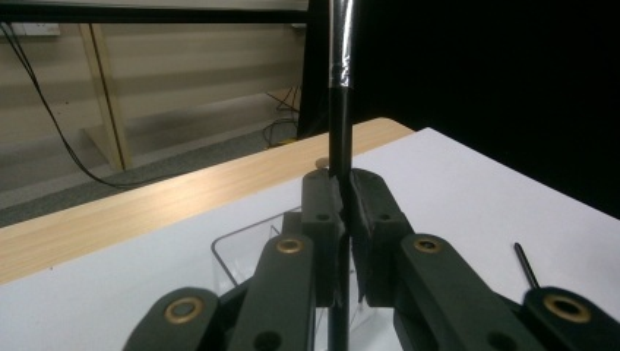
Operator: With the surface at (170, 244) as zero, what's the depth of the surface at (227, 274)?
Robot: -0.132 meters
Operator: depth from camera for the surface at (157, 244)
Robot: 0.297 meters
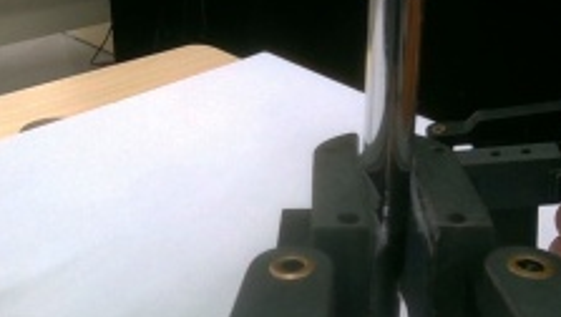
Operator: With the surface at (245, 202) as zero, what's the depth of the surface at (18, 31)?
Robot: 1.222 meters
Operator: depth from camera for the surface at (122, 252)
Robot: 0.326 meters
